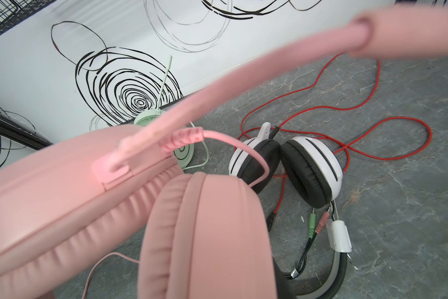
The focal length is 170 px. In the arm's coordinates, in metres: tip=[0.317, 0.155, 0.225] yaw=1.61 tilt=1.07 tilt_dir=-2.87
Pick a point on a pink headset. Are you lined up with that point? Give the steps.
Pink headset: at (67, 202)
Going straight down, the gripper lands at: (277, 262)
Error right in the image ≈ -0.049 m
Error up in the image ≈ 0.016 m
Image right, in the arm's axes = (cos(yaw), sin(yaw)) = (cos(1.61), sin(1.61)) = (-0.039, 0.999)
Image up, in the arm's axes = (-sin(yaw), cos(yaw)) = (-0.999, -0.039)
Move = error right × image right + error up × image up = -0.049 × (-0.039, 0.999) + 0.016 × (-0.999, -0.039) = (-0.014, -0.050) m
New position = tip + move = (0.317, 0.155) + (-0.014, -0.050) = (0.303, 0.105) m
Distance to move = √((-0.014)² + (-0.050)²) = 0.052 m
Lined up (within 0.02 m)? 0.052 ≥ 0.02, so no
